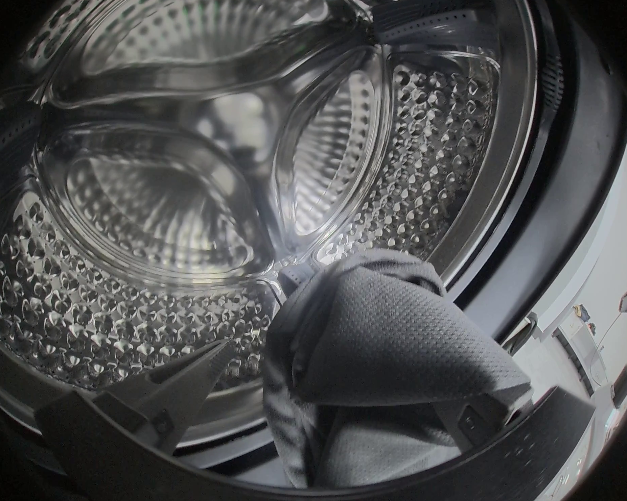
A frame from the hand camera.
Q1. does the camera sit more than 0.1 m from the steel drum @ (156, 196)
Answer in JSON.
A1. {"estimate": true}

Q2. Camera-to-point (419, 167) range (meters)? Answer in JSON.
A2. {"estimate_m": 0.234}

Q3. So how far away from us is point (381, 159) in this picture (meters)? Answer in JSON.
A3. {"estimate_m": 0.289}

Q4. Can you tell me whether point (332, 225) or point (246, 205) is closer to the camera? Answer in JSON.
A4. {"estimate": "point (246, 205)"}

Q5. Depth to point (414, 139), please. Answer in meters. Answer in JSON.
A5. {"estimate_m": 0.225}

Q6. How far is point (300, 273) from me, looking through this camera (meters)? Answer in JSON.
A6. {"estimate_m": 0.298}

